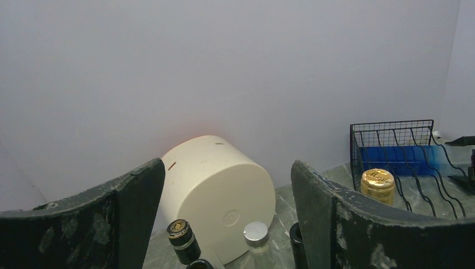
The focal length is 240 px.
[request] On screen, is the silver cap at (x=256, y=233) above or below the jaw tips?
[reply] The silver cap at (x=256, y=233) appears below the jaw tips in the photo.
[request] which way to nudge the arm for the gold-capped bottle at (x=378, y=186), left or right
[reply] Hmm, right.
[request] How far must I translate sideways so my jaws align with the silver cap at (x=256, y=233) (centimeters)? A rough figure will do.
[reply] 3cm right, approximately.
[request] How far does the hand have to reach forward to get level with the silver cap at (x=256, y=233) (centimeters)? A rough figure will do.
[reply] The silver cap at (x=256, y=233): 2cm.
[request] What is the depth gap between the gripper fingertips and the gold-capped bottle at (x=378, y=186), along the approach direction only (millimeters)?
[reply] The gold-capped bottle at (x=378, y=186) is 26mm ahead.
